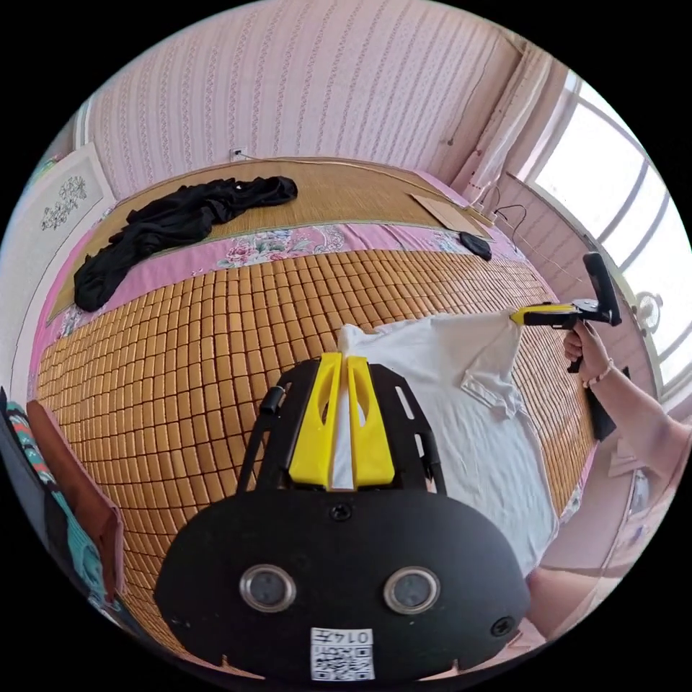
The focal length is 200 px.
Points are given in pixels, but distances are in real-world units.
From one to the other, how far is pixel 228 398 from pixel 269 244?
369mm

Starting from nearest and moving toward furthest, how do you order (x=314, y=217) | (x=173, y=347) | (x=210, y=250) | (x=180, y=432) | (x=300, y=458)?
(x=300, y=458) → (x=180, y=432) → (x=173, y=347) → (x=210, y=250) → (x=314, y=217)

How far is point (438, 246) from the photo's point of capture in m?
0.580

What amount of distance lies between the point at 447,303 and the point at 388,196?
0.618 metres

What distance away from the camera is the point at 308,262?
417 millimetres

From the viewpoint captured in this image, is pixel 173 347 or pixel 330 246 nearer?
pixel 173 347

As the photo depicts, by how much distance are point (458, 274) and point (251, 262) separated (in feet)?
1.833

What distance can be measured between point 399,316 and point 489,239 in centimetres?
85.9

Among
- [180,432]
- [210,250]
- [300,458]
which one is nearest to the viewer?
[300,458]

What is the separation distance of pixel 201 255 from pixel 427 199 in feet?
3.336

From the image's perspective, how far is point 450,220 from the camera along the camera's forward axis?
73.0 cm

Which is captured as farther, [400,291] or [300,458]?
[400,291]

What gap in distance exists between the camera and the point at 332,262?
42.9 centimetres

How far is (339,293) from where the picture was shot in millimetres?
391

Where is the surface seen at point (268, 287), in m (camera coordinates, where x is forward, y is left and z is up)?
(0.365, 0.156, 0.125)

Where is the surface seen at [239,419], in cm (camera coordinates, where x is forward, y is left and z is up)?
(25.0, 15.2, -9.4)

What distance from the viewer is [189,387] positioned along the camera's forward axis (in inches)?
9.85

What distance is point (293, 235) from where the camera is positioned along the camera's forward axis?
0.462 meters

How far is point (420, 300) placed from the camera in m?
0.427

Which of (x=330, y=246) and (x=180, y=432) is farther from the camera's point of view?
(x=330, y=246)

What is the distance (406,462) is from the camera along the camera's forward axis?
0.063 m

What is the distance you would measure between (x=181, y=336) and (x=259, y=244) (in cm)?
28.5

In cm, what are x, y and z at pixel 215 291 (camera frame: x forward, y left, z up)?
(33.1, 25.7, 11.7)
